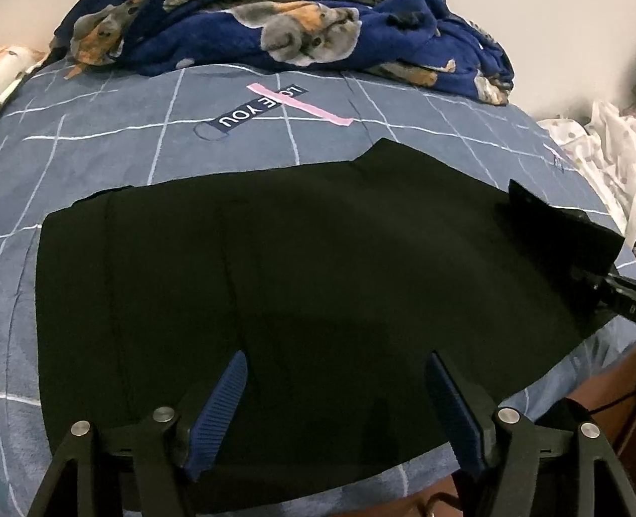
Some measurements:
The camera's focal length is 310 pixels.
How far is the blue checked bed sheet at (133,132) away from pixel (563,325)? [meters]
0.430

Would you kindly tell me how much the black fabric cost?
I'm afraid I can't tell its price from the photo.

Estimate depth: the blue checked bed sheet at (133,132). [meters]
0.241

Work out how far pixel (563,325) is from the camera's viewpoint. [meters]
0.201

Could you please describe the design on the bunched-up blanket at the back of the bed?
It has brown and grey animal pictures, which look like bears or dogs, on a dark blue background.

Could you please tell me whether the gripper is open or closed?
It is open.

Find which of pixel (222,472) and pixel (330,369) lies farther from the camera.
pixel (330,369)

